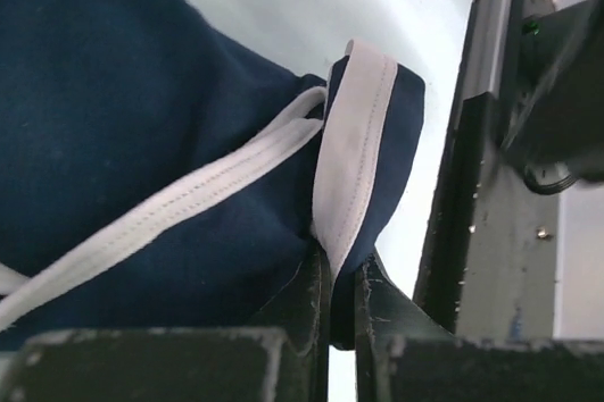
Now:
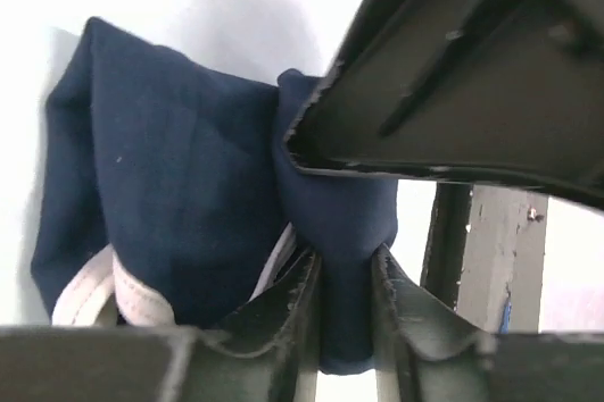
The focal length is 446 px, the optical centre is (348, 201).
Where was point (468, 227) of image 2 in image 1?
[471, 228]
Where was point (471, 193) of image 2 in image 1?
[474, 196]
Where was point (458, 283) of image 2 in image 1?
[461, 284]
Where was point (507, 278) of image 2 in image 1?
[516, 294]
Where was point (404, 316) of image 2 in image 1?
on the gripper
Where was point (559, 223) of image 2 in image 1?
[571, 254]
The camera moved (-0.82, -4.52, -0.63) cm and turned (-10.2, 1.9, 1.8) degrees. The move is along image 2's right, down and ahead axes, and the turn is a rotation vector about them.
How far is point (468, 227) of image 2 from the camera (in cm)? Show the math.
In image 1: (471, 228)
Lens distortion: small
Corrected for the turn = (471, 228) rotated by (10.2, -1.9, -1.8) degrees = (455, 145)
Shift in y = 145 - 227 = -82 px
Pixels from centre = 145 - 201 = -56 px
Depth = (focal length * move down - pixels from centre * move ahead) / shift = (446 * (-4.52) - (-56) * (-0.63)) / (-82) = (-2015.92 - 35.28) / (-82) = -2051.2 / (-82) = 25.0 cm
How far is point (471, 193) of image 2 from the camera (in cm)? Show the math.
In image 1: (474, 196)
Lens distortion: small
Corrected for the turn = (474, 196) rotated by (10.2, -1.9, -1.8) degrees = (459, 112)
Shift in y = 112 - 193 = -81 px
Pixels from centre = 112 - 201 = -89 px
Depth = (focal length * move down - pixels from centre * move ahead) / shift = (446 * (-4.52) - (-89) * (-0.63)) / (-81) = (-2015.92 - 56.07) / (-81) = -2071.99 / (-81) = 25.6 cm
